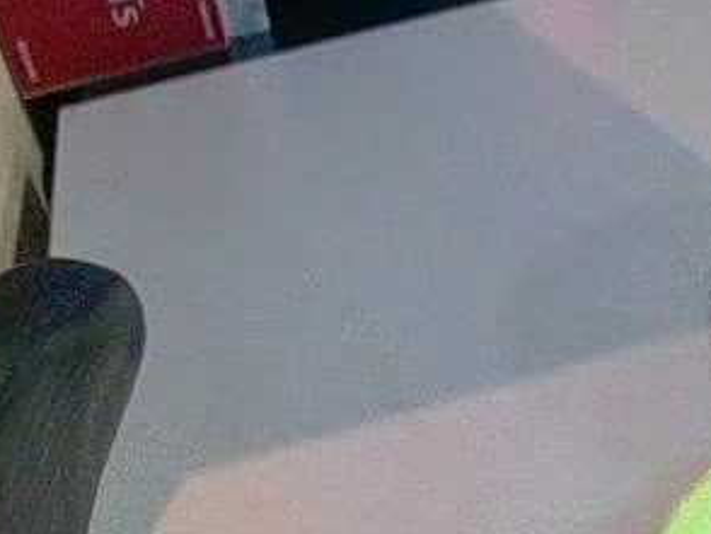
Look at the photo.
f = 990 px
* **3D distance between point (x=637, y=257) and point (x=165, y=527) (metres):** 0.199
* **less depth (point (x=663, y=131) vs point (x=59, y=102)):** point (x=663, y=131)
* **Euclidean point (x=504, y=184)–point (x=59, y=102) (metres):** 0.376
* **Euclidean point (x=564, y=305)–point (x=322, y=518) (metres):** 0.124
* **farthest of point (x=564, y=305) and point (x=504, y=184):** point (x=504, y=184)
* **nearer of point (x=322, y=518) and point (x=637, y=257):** point (x=322, y=518)
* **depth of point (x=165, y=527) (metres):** 0.306
